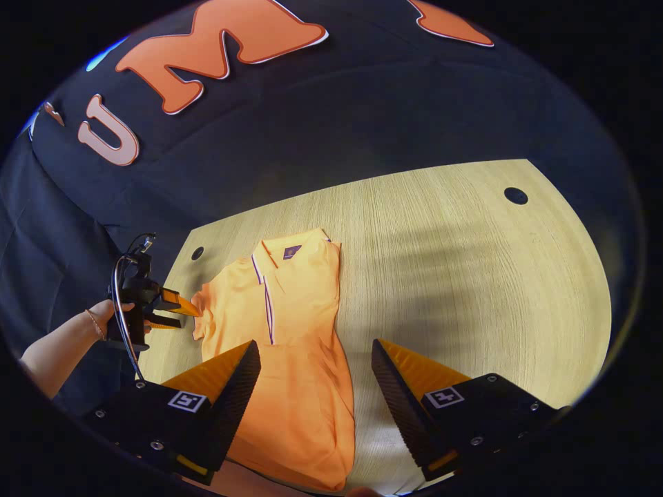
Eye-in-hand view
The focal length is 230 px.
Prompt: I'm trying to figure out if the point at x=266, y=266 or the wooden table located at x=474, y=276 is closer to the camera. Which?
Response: the wooden table located at x=474, y=276

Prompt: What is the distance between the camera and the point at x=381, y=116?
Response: about 33.6 cm

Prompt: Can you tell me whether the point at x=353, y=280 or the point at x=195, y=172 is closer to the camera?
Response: the point at x=353, y=280

